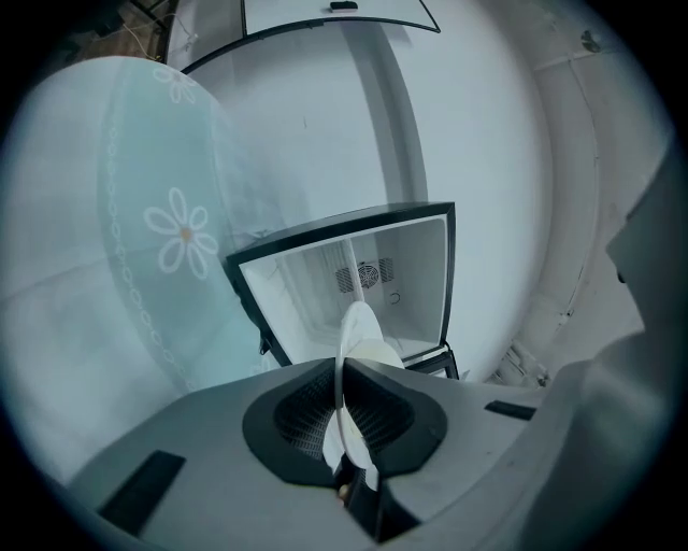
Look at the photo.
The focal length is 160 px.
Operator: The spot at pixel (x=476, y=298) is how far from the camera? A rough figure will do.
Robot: Somewhere near 100 cm.
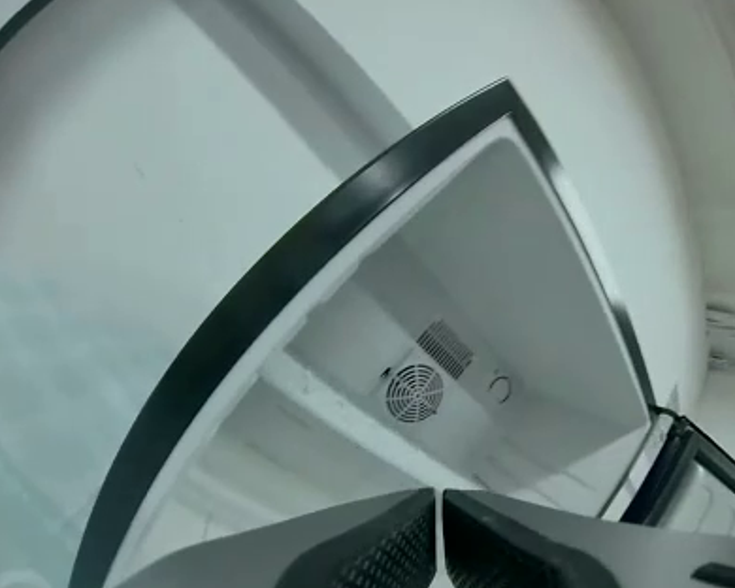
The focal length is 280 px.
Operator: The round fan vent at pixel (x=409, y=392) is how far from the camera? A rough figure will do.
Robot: Somewhere near 34 cm.
